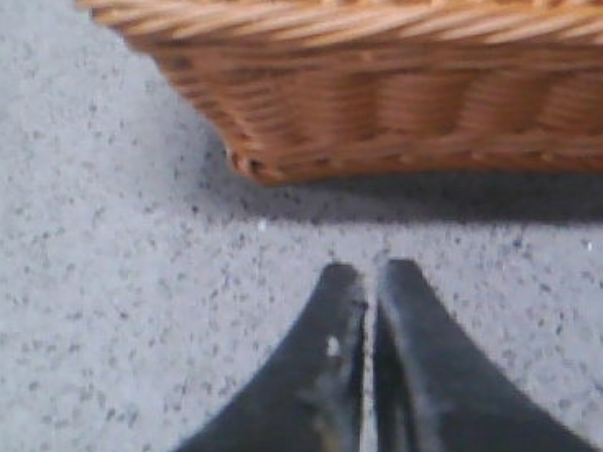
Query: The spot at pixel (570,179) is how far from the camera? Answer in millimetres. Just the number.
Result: 230
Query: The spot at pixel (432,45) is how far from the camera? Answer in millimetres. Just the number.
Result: 173
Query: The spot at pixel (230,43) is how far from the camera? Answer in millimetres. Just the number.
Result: 177
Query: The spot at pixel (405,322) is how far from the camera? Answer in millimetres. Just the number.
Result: 93
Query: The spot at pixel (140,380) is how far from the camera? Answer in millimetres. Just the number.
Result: 185
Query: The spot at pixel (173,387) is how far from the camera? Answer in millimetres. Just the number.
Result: 183
